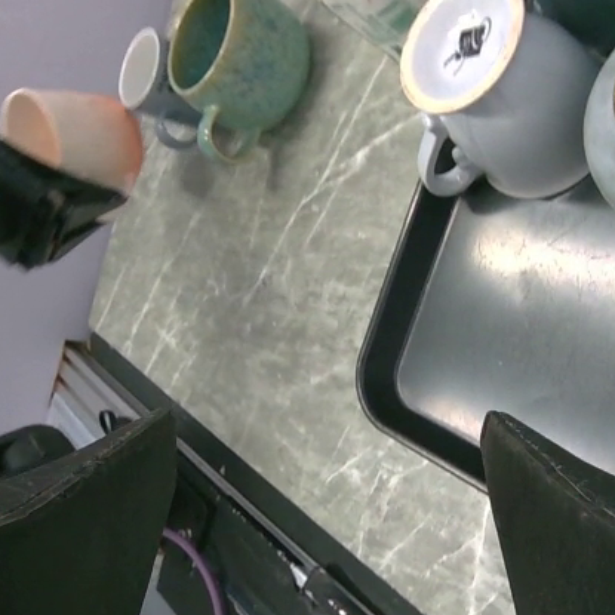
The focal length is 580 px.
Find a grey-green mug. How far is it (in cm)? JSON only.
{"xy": [240, 52], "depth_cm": 42.8}
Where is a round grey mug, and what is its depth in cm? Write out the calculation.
Position in the image: (145, 89)
Edges: (131, 42), (178, 148)
Apparent size = sqrt((178 - 131)^2 + (148 - 42)^2) = 116 px
True size: about 10.4 cm
Depth = focal length * true size / apparent size = 580 * 10.4 / 116 = 52.0 cm
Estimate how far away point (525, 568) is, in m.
0.112
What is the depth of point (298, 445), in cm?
44.8
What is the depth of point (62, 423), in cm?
74.5
